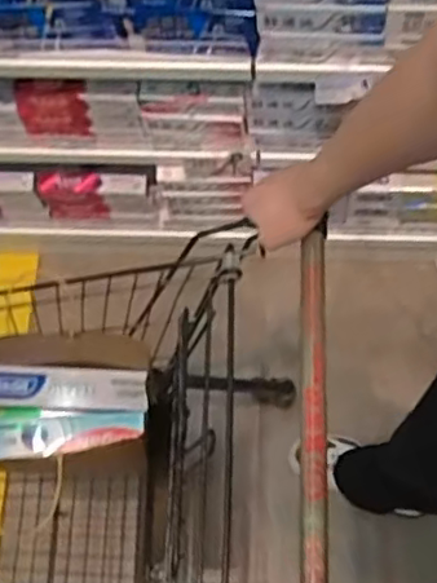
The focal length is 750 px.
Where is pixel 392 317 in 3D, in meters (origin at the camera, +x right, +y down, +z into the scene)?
(0.410, 0.062, 1.727)

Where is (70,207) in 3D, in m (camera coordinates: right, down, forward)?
(-0.308, -0.174, 1.618)

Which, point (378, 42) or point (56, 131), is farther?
point (56, 131)

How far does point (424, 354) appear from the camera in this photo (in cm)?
157.6

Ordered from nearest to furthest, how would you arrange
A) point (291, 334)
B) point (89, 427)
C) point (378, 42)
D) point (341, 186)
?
point (341, 186) → point (89, 427) → point (378, 42) → point (291, 334)

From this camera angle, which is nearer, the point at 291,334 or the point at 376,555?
the point at 376,555

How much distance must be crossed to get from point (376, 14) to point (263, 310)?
790mm

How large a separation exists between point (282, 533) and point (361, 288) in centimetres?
58.2

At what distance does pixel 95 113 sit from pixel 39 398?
0.563 m

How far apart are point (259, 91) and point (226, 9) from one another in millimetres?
182

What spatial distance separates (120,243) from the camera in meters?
1.706

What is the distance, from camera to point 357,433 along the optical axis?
59.72 inches

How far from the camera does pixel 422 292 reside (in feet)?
5.647

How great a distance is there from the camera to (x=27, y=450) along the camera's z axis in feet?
3.322

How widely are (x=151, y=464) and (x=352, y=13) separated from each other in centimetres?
71.3

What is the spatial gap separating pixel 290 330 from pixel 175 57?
745 mm

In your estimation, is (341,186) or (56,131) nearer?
(341,186)

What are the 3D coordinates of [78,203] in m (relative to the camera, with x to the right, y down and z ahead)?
(-0.288, -0.180, 1.595)

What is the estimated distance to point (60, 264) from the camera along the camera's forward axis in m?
1.847

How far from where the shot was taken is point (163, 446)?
1056 mm

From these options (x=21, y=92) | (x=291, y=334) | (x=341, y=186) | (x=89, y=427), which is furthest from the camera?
(x=291, y=334)

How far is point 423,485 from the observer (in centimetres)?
109.7

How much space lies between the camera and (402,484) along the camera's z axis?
44.45 inches
